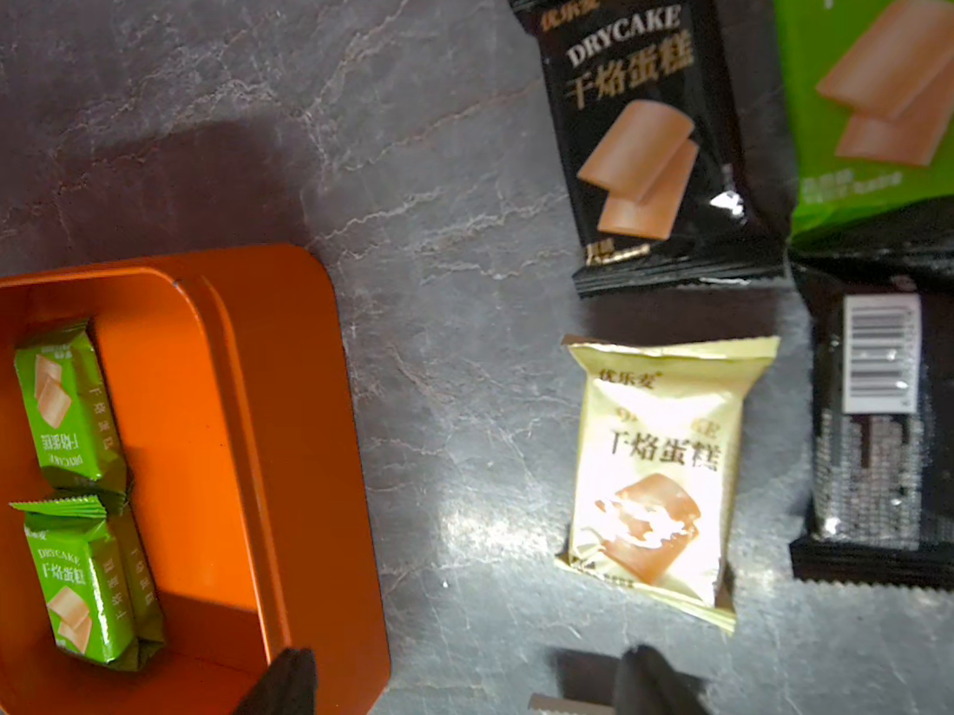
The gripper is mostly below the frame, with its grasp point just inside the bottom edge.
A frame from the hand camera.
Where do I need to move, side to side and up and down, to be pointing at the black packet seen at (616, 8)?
Right: 3.7 cm, then up: 9.5 cm
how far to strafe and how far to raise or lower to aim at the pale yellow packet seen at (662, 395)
Right: 5.5 cm, then up: 0.7 cm
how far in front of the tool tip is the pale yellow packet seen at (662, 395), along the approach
7.7 cm
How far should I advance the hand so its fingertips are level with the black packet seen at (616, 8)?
10.2 cm
